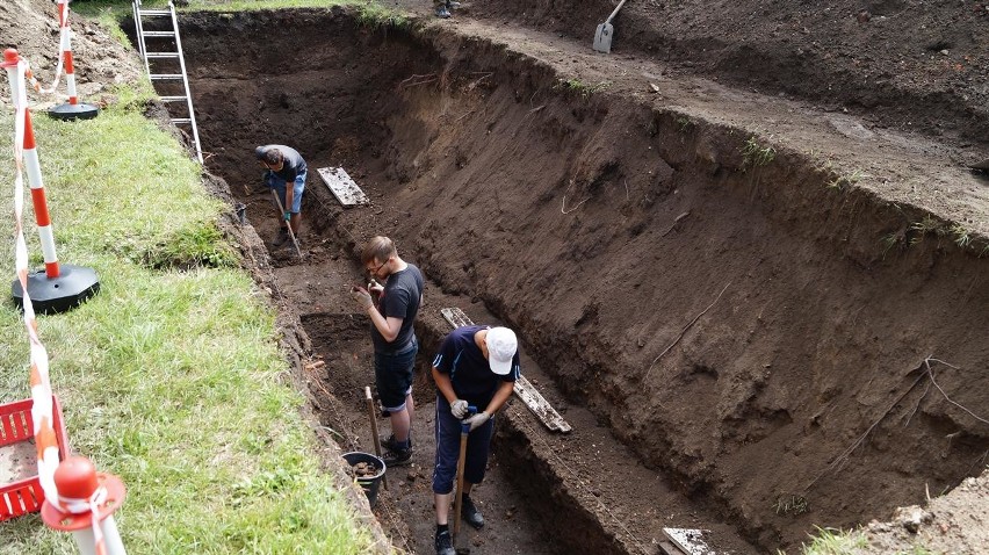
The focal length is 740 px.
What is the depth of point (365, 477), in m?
5.156
